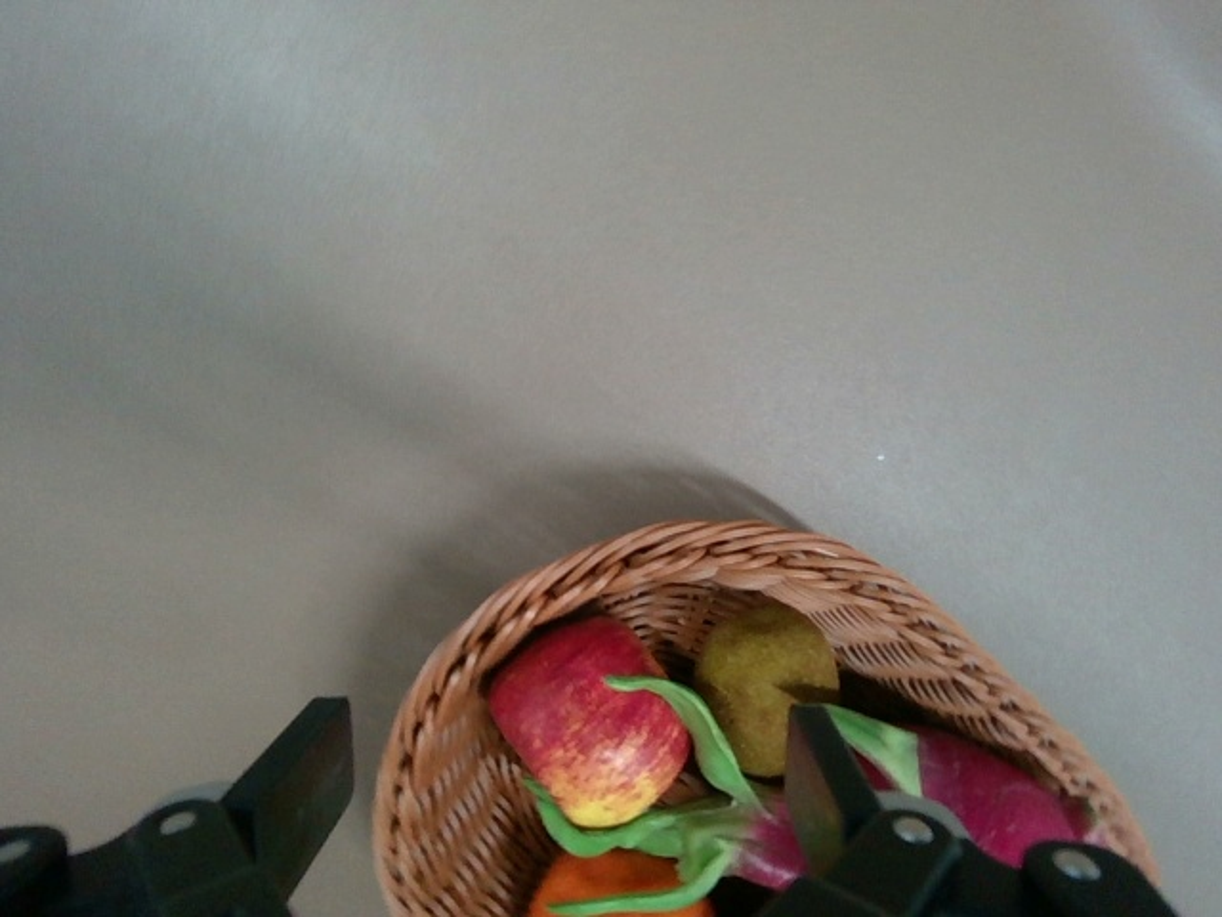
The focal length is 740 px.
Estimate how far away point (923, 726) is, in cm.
30.9
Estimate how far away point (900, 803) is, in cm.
11.9
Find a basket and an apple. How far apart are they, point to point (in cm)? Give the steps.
Basket: at (449, 690), depth ≈ 25.6 cm
Apple: at (589, 719), depth ≈ 24.5 cm
Gap in the image plane ≈ 4.9 cm
Depth gap = 25.6 - 24.5 = 1.1 cm
Straight-line distance = √(gap in the image plane² + depth gap²) = √(4.9² + 1.1²) = 5.0 cm
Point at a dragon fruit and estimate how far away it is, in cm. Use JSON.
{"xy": [986, 791], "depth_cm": 26.0}
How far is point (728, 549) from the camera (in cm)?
25.7
